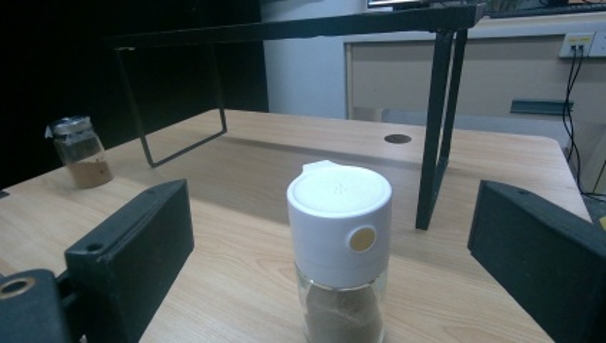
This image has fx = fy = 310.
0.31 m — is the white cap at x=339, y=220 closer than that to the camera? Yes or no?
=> yes
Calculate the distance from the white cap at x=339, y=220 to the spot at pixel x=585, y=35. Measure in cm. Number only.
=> 183.0
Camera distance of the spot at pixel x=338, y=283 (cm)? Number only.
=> 21.0
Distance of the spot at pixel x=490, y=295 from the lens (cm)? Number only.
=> 30.5
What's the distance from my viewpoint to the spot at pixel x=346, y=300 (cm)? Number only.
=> 21.7
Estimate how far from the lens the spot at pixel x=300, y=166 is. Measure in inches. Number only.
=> 24.5
